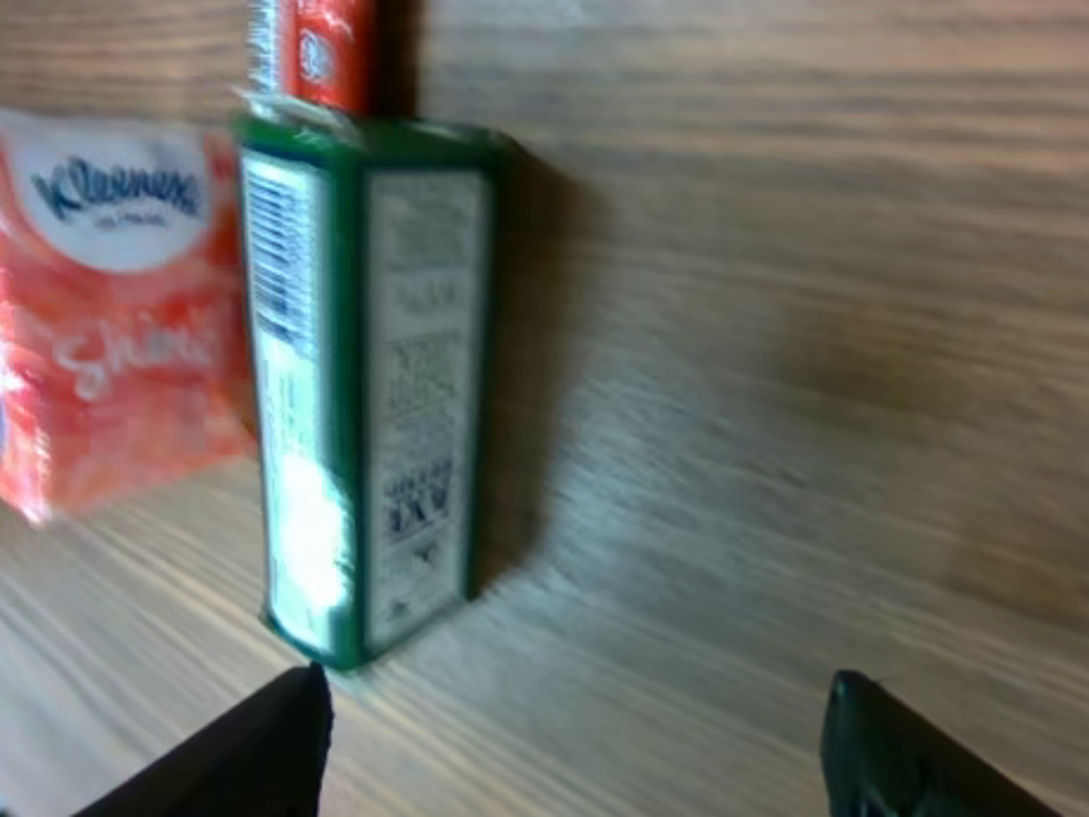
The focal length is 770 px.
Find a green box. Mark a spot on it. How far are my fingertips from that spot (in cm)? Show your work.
Where the fingertips would meet: at (573, 706), depth: about 9.5 cm
Green box: at (370, 193), depth: about 10.5 cm
Forward = object depth - fingertip depth = 10.5 - 9.5 = 1.0 cm
Right of the fingertips: about -2.8 cm
Down from the fingertips: about -6.7 cm
Straight-line distance = sqrt(forward^2 + right^2 + down^2) = sqrt(1.0^2 + (-2.8)^2 + (-6.7)^2) = 7.3 cm
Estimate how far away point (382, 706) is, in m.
0.194
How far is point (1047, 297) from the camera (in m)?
0.090
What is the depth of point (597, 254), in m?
0.122
